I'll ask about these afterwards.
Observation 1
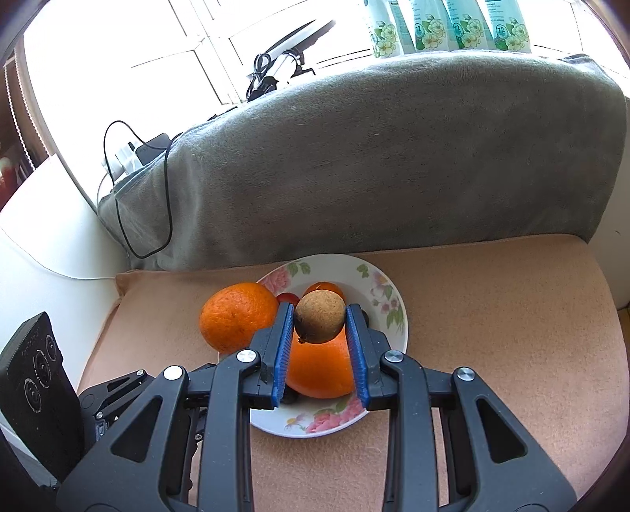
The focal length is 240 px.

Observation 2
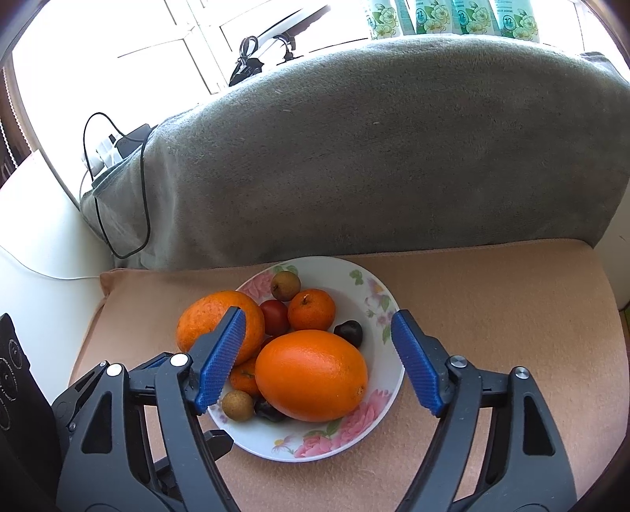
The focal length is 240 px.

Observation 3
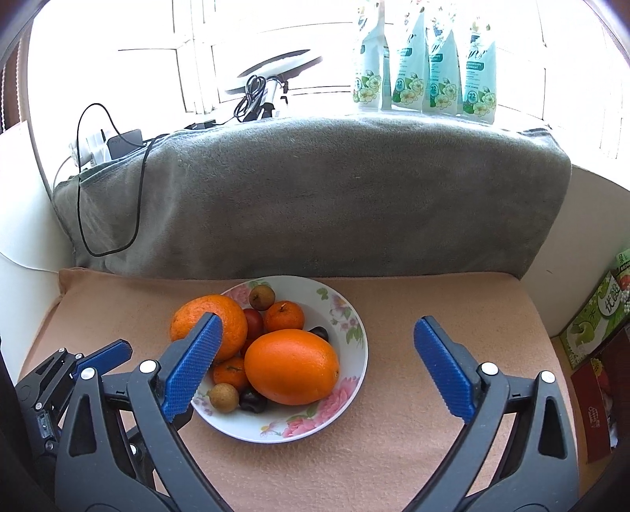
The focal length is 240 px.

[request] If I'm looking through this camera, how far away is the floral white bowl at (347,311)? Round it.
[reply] It's roughly 0.23 m from the lens.
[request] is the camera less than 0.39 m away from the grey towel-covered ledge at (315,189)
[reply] yep
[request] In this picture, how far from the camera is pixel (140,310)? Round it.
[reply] 0.28 m from the camera.
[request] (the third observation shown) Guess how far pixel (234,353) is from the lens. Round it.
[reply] Its depth is about 0.18 m.
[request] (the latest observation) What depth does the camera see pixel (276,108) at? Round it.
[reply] About 0.22 m from the camera.
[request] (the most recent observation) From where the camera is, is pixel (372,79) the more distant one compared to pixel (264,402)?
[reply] yep
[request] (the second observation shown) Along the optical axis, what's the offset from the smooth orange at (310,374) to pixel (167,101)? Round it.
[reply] Depth difference is 0.48 m.
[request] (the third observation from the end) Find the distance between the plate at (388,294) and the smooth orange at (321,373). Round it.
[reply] It's about 0.09 m.
